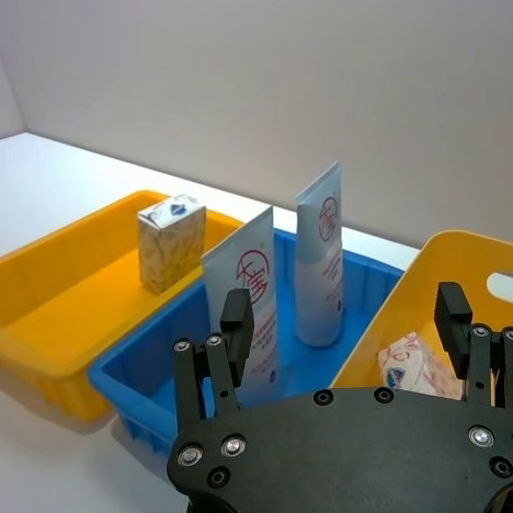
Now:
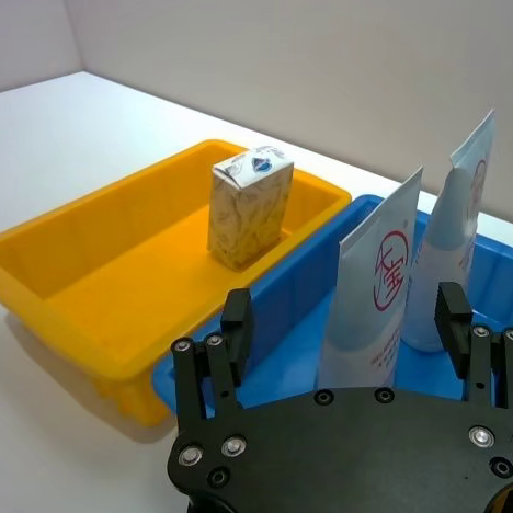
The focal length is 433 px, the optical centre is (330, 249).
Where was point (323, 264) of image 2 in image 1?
hidden
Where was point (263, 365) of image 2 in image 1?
hidden
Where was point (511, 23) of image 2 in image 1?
[371, 90]
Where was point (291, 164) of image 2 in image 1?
[203, 208]
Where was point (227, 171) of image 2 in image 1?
[149, 216]
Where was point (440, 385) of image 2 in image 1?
[325, 370]
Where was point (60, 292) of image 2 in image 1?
[11, 325]
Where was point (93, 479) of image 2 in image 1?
[43, 464]
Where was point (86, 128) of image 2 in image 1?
[28, 185]
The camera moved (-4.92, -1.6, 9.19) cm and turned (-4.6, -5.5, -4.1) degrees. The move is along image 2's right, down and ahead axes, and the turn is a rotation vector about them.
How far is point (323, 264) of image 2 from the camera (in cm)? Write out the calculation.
Match in image 1: hidden, so can't triangulate
Depth ≈ 32.7 cm
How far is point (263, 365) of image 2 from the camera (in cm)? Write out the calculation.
Match in image 1: hidden, so can't triangulate
Depth ≈ 29.8 cm
